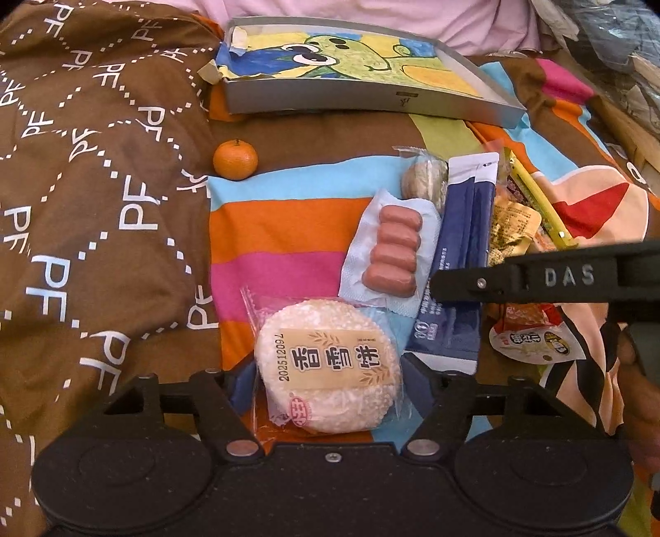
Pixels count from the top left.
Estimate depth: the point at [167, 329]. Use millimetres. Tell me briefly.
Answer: About 146 millimetres from the camera.
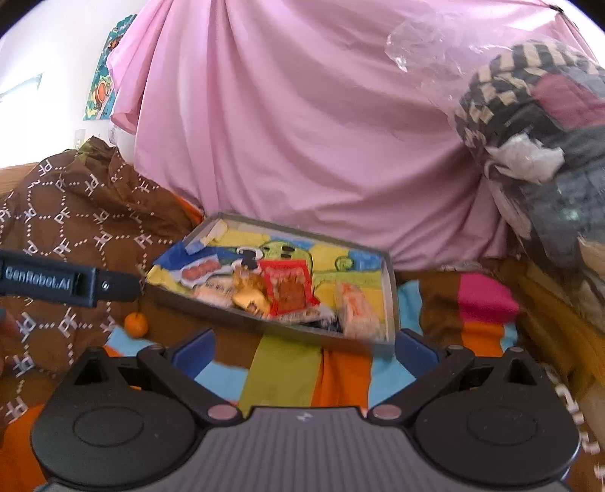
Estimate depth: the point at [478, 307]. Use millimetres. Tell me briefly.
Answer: About 317 millimetres from the camera.
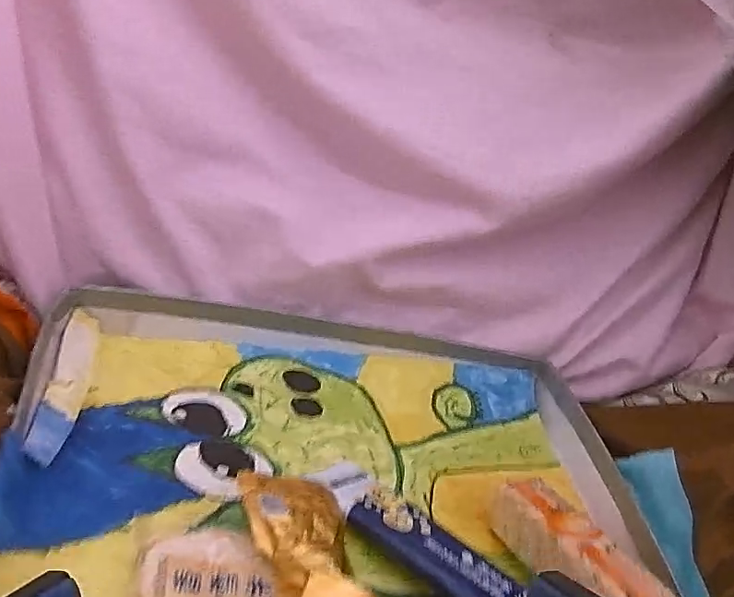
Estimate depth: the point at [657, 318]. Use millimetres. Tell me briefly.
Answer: About 529 millimetres from the camera.
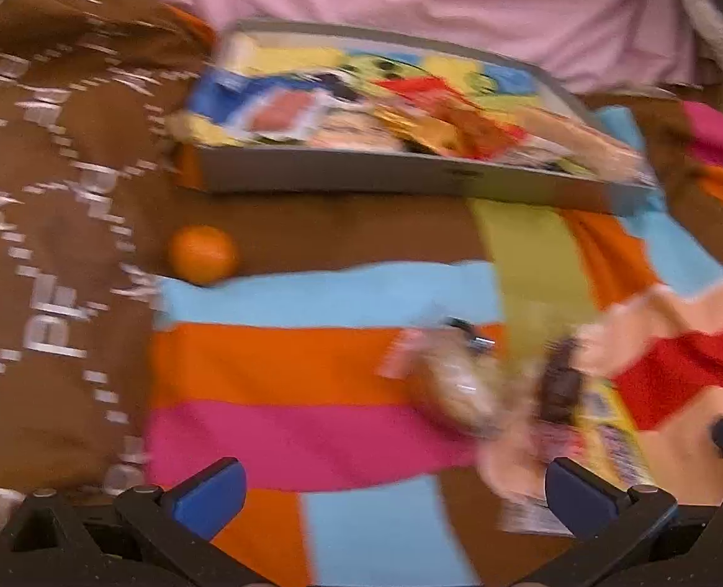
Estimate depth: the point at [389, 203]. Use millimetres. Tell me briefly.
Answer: About 295 millimetres from the camera.
